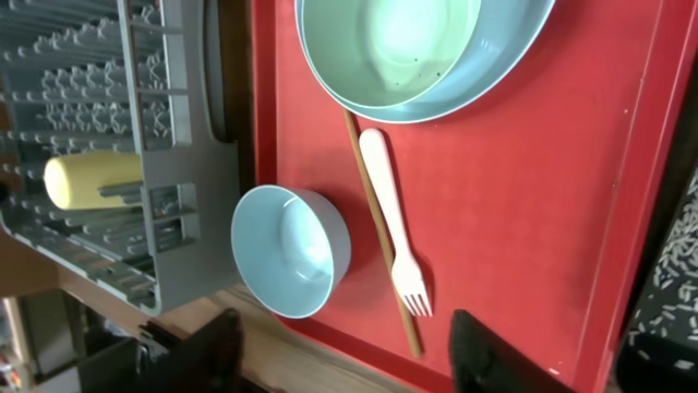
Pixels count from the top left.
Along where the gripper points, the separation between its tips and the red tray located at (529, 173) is 14 cm.
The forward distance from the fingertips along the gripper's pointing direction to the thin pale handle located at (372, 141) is 20 cm.
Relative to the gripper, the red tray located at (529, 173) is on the right.
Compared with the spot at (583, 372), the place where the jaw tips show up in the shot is higher.
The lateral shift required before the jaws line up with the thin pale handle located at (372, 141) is 2 cm right.
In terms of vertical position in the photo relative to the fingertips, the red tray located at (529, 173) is further up.
